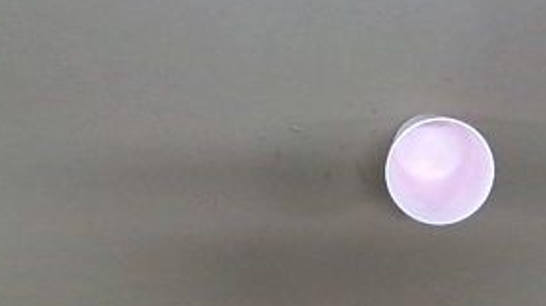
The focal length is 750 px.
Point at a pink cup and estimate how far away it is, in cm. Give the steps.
Pixel: (437, 165)
Endpoints: (386, 170), (493, 170)
Apparent span = 493 - 386 = 107 px
Real span ≈ 8.1 cm
Distance = focal length * real span / apparent span = 750 * 8.1 / 107 = 56.8 cm
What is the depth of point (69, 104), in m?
0.602
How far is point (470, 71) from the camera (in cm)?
59.0
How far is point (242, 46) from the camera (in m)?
0.592
